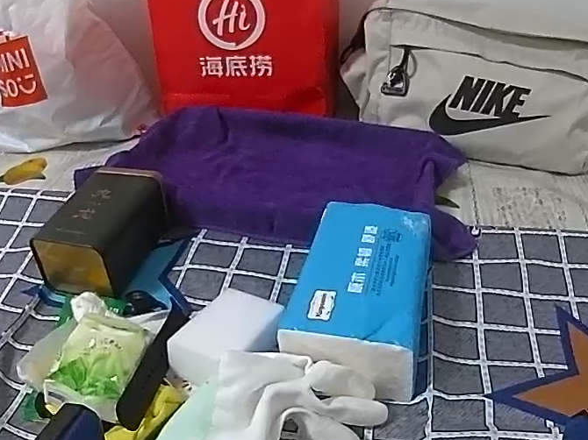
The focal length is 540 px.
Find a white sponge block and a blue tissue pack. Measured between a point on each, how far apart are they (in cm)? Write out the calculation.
White sponge block: pixel (241, 321), depth ≈ 37.3 cm
Blue tissue pack: pixel (354, 308), depth ≈ 34.9 cm
Difference in the image plane ≈ 7.9 cm
Depth difference = 37.3 − 34.9 = 2.4 cm
Straight-line distance = √(difference in the image plane² + depth difference²) = √(7.9² + 2.4²) = 8.3 cm
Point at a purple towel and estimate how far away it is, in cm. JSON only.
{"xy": [241, 170], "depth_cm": 60.3}
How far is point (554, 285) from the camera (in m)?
0.448
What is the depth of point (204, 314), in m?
0.377
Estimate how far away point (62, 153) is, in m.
0.654
